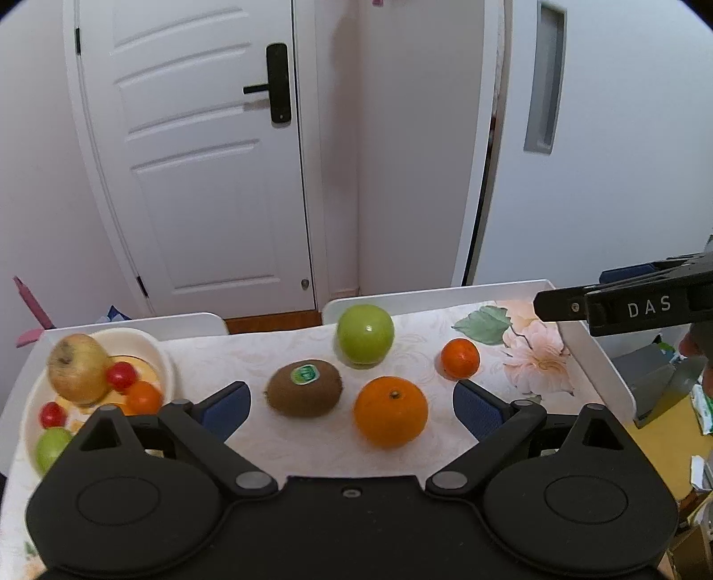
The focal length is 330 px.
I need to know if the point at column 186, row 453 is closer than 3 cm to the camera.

Nope.

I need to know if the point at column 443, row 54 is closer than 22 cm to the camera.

Nope.

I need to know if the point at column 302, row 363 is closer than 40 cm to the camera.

Yep.

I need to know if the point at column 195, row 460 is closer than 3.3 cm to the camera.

Nope.

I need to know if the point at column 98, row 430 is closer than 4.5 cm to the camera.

Nope.

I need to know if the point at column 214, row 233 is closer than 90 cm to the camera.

Nope.

